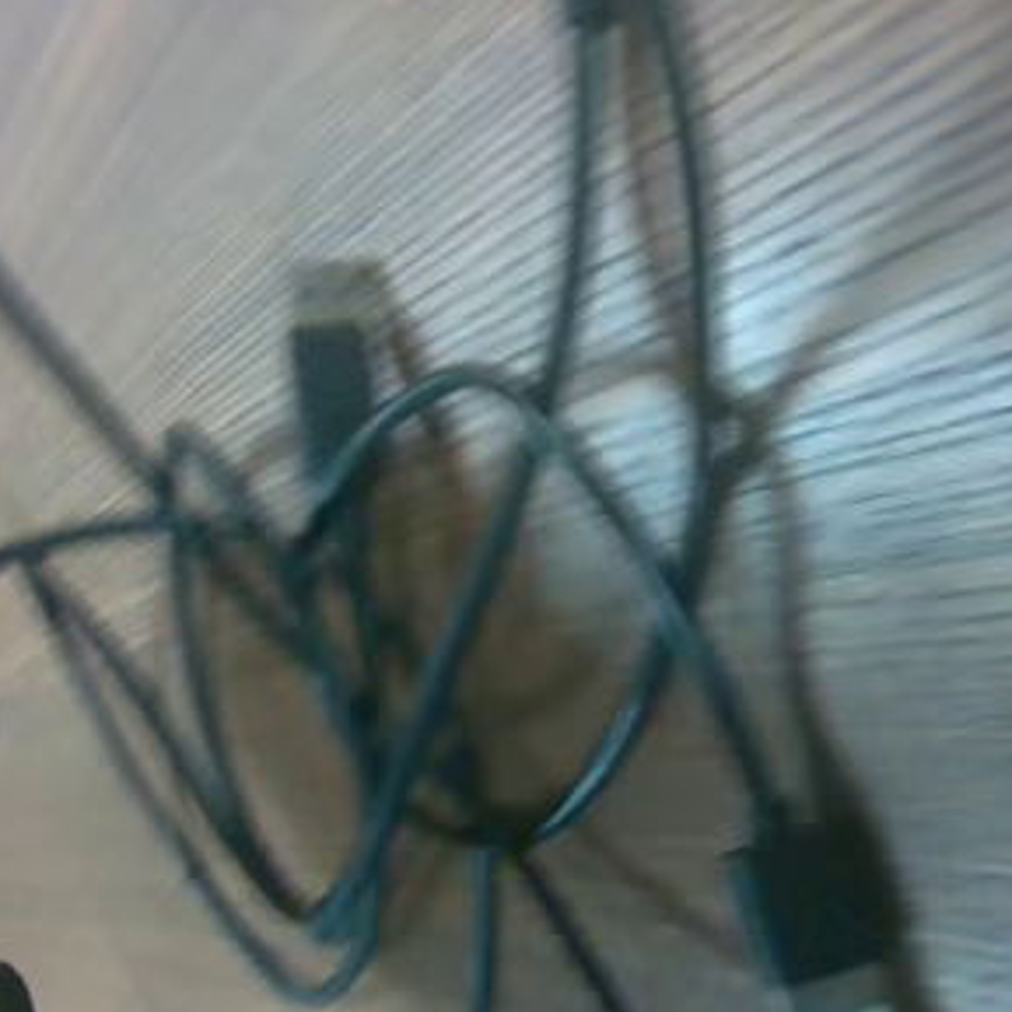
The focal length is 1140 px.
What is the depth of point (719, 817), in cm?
14.5
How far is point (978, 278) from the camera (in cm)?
10.8
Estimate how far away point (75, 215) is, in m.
0.286
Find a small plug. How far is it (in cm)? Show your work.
Pixel: (807, 873)
Opposite edges: (768, 971), (895, 929)
Apparent span = √((895 − 768)² + (971 − 929)²) = 134 px
Real span ≈ 1.5 cm
Distance from the camera = focal length × real span ÷ apparent span = 1140 × 1.5 ÷ 134 = 12.8 cm
